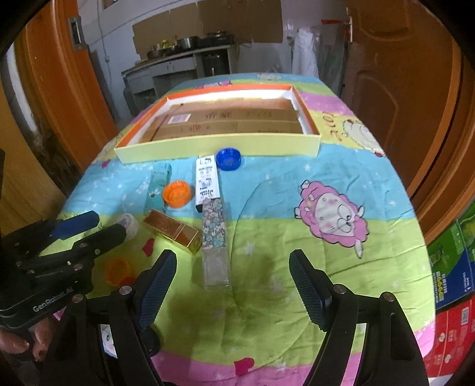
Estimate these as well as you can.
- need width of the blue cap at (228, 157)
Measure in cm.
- 3.1 centimetres wide.
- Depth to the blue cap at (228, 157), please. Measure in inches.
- Around 8.5 inches.
